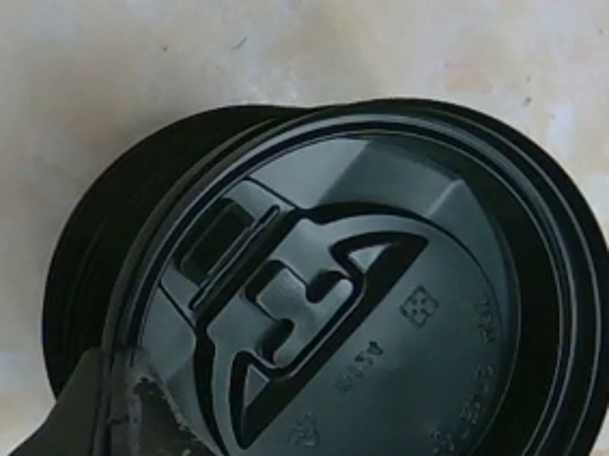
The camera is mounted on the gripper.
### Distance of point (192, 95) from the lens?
22.0cm

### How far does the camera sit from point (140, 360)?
13.6cm

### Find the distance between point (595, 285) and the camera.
18.1cm

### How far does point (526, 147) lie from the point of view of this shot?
17.1cm

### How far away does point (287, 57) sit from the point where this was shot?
22.8cm

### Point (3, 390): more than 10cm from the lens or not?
Yep

